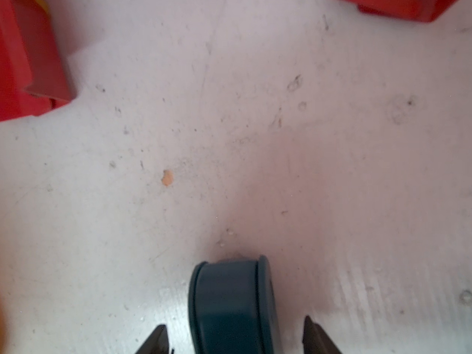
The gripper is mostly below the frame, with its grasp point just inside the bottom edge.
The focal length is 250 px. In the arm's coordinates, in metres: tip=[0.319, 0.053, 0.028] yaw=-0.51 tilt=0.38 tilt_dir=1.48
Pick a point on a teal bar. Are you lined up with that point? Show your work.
Teal bar: at (231, 301)
Going straight down, the gripper lands at: (245, 338)
Gap right in the picture ≈ -0.002 m
Gap up in the picture ≈ 0.020 m
Picture right, in the arm's axes = (cos(yaw), sin(yaw)) = (cos(-0.51), sin(-0.51)) = (0.873, -0.488)
Picture up, in the arm's axes = (-sin(yaw), cos(yaw)) = (0.488, 0.873)
Move = gap right × picture right + gap up × picture up = -0.002 × (0.873, -0.488) + 0.020 × (0.488, 0.873) = (0.008, 0.018) m
Target = tip + move = (0.319, 0.053) + (0.008, 0.018) = (0.327, 0.071) m
Distance to move = √(0.008² + 0.018²) = 0.01970 m
Lined up (within 0.02 m)? 0.01970 < 0.02, so yes
